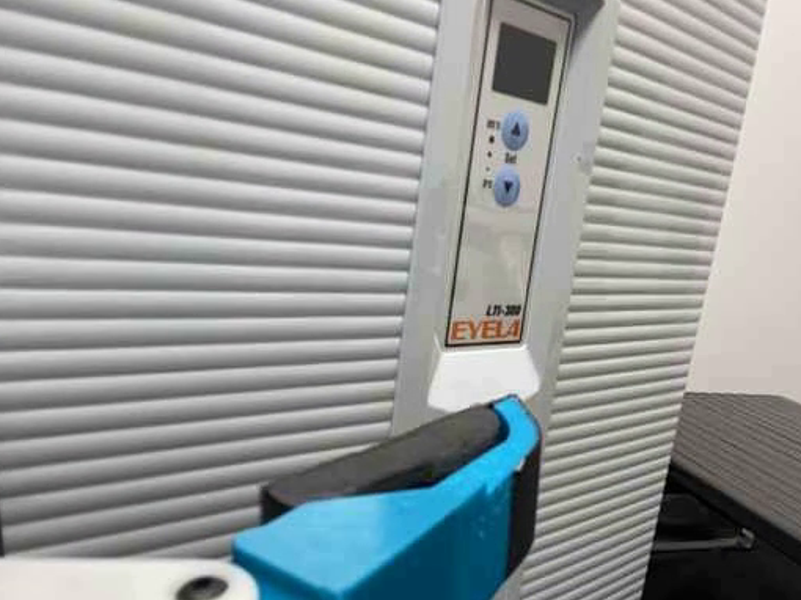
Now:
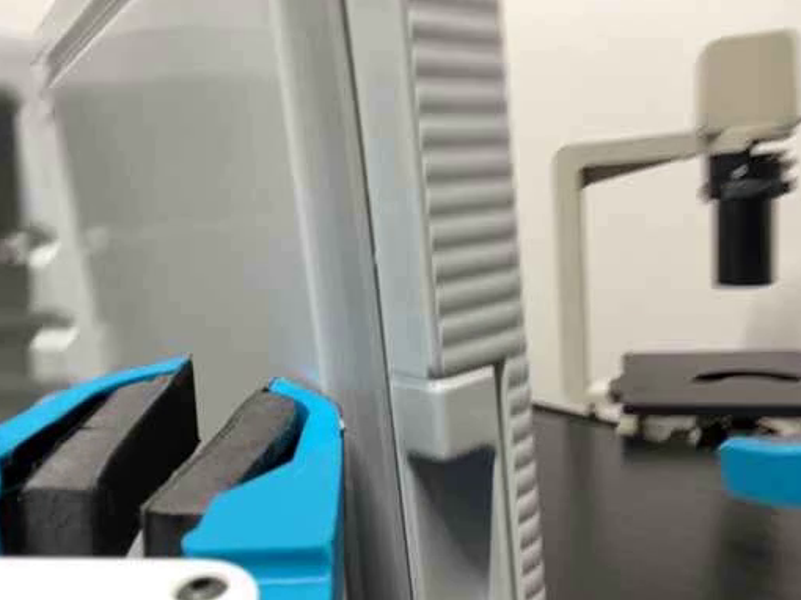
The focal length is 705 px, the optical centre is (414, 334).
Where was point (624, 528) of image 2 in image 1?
out of view
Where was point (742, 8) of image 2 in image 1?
out of view
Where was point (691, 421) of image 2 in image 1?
out of view
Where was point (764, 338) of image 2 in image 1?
out of view
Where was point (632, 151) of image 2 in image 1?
out of view
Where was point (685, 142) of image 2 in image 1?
out of view
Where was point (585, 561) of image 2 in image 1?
out of view
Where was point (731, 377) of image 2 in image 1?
out of view
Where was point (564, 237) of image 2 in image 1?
out of view
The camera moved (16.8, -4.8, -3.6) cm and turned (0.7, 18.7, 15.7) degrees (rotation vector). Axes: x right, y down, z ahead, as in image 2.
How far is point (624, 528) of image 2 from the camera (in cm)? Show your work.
Same point in image 1: out of view, so can't triangulate
Depth by eye ≈ 41.8 cm
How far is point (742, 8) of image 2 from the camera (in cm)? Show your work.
Same point in image 1: out of view, so can't triangulate
Depth by eye ≈ 64.4 cm
